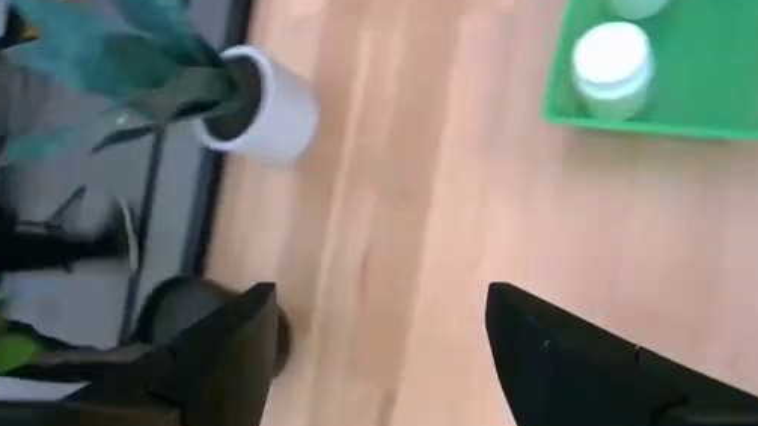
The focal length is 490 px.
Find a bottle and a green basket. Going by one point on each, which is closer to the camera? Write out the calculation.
Bottle: at (614, 65), depth: about 27.3 cm
Green basket: at (724, 32), depth: about 30.4 cm
Compare the depths: 27.3 < 30.4
Answer: bottle
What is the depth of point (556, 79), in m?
0.323
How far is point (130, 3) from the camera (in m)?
0.351
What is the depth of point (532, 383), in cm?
8.5
